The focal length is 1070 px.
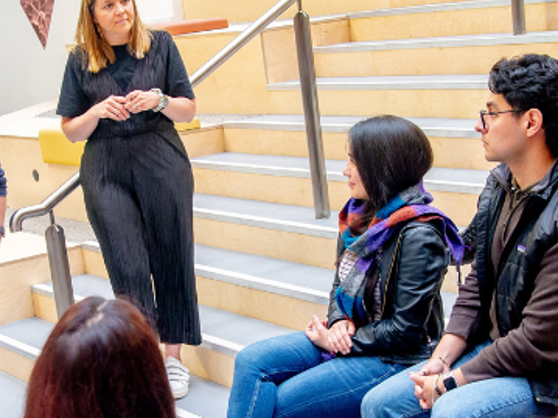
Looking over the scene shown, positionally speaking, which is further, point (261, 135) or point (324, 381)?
point (261, 135)

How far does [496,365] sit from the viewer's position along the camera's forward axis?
240 centimetres

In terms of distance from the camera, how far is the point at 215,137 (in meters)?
5.67

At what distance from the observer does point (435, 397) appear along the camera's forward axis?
2413 millimetres

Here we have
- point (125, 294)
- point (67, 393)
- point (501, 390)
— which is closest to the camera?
point (67, 393)

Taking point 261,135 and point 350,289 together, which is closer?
point 350,289

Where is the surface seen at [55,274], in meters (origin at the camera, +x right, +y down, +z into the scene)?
(-0.82, 0.24, 3.88)

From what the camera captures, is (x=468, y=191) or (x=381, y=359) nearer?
(x=381, y=359)

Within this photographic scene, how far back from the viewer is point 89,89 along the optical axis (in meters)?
3.56

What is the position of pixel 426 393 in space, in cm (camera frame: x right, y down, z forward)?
(33, 42, 241)

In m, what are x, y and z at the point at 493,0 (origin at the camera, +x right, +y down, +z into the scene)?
(1.04, -1.01, 5.30)

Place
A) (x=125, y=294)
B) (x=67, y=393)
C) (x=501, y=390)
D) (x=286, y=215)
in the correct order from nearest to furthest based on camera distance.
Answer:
(x=67, y=393) < (x=501, y=390) < (x=125, y=294) < (x=286, y=215)

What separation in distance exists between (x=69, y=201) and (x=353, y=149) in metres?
3.80

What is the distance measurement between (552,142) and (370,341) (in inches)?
26.3

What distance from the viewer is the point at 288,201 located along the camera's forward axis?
4892 millimetres

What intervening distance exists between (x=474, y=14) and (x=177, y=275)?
2.29 m

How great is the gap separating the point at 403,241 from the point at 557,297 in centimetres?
45

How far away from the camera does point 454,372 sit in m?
2.44

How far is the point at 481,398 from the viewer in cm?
232

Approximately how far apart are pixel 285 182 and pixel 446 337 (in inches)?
91.2

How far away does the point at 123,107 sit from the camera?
3.45 meters

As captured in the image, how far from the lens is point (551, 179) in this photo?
2.43 metres

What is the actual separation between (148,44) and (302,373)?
136 centimetres
